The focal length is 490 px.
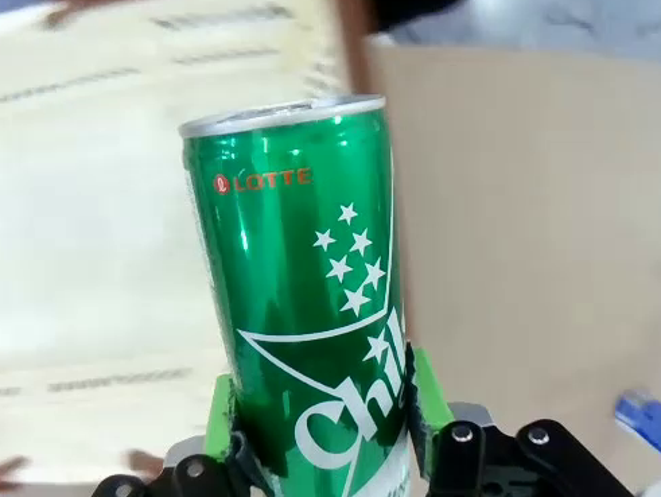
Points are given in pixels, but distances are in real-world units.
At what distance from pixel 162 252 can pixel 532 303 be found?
0.369 metres

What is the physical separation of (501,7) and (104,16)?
138.9 cm

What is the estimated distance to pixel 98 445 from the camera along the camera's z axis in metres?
0.250

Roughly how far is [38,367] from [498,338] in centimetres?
45.4

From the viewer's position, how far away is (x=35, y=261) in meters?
0.379

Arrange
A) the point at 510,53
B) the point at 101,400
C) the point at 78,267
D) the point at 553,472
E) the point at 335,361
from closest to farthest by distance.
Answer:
the point at 553,472, the point at 335,361, the point at 101,400, the point at 78,267, the point at 510,53

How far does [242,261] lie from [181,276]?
0.322 meters

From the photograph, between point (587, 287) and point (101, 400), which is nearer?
point (101, 400)

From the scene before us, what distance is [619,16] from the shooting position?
137.4cm

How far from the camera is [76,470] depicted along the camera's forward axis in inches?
8.78

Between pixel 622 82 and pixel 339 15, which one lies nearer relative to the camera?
pixel 339 15

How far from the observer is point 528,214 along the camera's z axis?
0.469 metres

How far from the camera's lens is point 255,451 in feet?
0.404

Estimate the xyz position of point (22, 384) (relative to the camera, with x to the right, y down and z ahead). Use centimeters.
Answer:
(-26.7, 11.7, 35.5)

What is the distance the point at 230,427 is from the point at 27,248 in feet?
1.173

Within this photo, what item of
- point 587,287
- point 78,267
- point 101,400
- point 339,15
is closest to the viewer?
point 339,15

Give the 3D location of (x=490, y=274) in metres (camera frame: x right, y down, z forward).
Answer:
(0.159, 0.024, 0.467)

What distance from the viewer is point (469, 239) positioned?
18.05 inches

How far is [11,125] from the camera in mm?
360

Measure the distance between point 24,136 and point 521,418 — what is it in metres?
0.579

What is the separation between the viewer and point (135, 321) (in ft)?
1.326

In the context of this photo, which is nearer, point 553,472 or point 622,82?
point 553,472

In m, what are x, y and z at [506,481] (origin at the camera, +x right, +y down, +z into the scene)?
(0.040, 0.052, 0.096)
